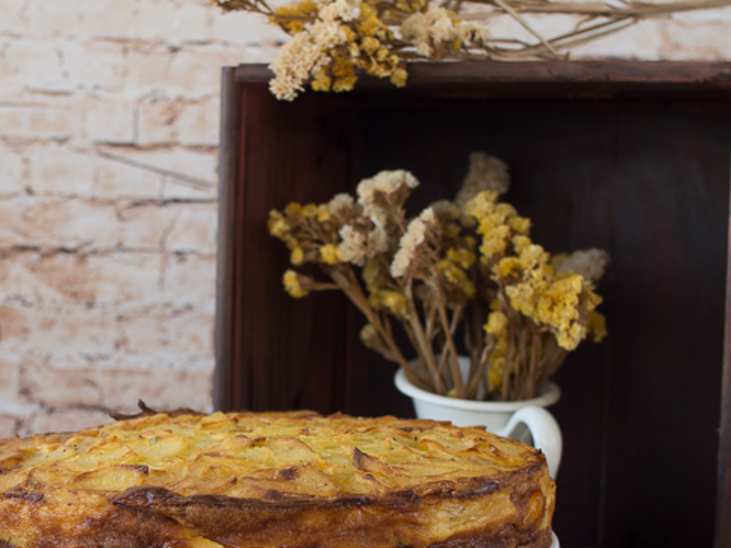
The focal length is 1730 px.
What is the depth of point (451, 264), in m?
0.985
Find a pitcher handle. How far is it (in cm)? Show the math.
Location: (539, 433)
Endpoints: (518, 409), (560, 457)
Apparent size = sqrt((560 - 518)**2 + (457 - 409)**2) = 64 px
Actual size ~ 3.3 cm
Distance = focal length * actual size / apparent size = 1730 * 3.3 / 64 = 89.2 cm
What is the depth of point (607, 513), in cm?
113.6
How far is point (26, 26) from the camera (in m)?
1.181
